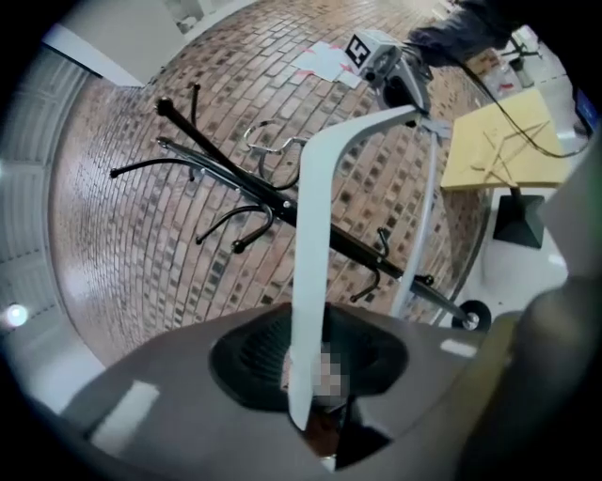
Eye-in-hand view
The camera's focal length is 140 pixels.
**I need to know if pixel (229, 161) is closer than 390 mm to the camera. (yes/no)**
Yes

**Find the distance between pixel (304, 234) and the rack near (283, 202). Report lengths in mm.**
191 mm

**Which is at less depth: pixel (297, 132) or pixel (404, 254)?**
Pixel (297, 132)

